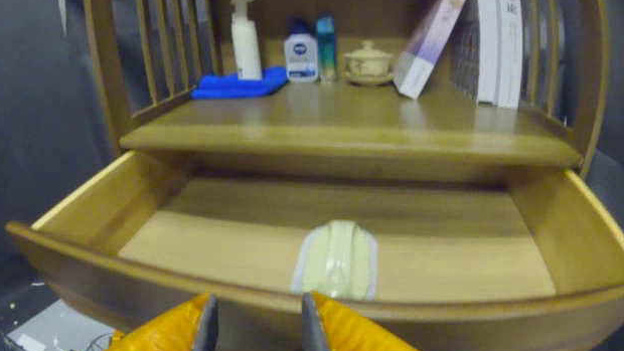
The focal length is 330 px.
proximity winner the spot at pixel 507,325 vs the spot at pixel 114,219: the spot at pixel 507,325
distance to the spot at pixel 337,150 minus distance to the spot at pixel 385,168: -0.15 metres
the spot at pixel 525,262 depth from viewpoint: 0.29 metres
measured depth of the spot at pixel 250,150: 0.32 metres
